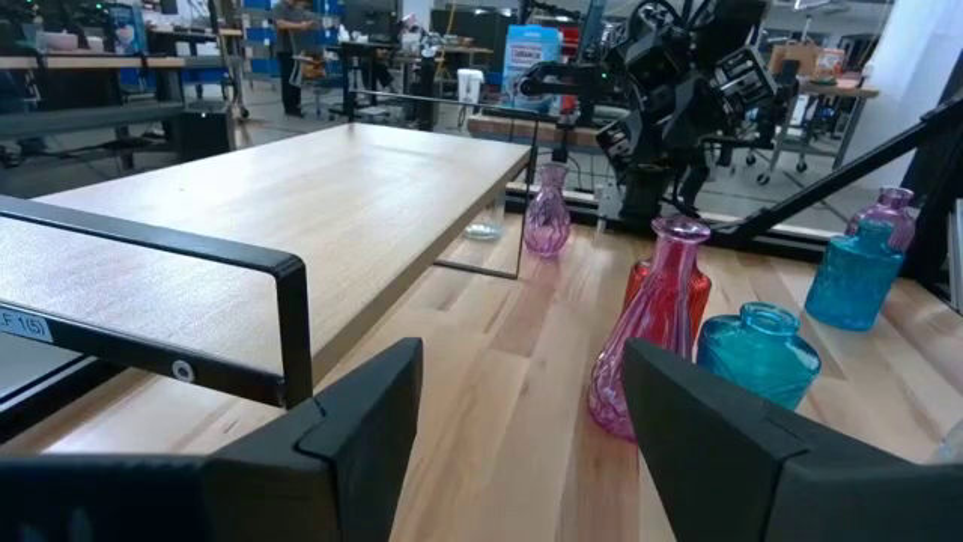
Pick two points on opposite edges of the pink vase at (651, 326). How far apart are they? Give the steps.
Real size ≈ 4.6 cm
Edges: (621, 314), (692, 343)
Size in pixels = √((692 - 621)² + (343 - 314)²) = 77 px
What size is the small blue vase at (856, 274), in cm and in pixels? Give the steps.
Real size ≈ 11.3 cm
Edges: (835, 326), (878, 221)
Size in pixels = √((878 - 835)² + (326 - 221)²) = 113 px
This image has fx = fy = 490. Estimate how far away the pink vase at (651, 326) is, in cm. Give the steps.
Depth = focal length × real size / size in pixels = 490 × 4.6 / 77 = 29.3 cm
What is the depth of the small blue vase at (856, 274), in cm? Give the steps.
Depth = focal length × real size / size in pixels = 490 × 11.3 / 113 = 49.0 cm
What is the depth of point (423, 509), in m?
0.268
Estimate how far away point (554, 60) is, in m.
1.799
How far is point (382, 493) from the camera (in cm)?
7.9
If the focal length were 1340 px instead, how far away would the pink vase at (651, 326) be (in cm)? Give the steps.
Depth = focal length × real size / size in pixels = 1340 × 4.6 / 77 = 80.1 cm
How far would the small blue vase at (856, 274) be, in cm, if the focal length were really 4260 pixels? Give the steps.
Depth = focal length × real size / size in pixels = 4260 × 11.3 / 113 = 426.0 cm
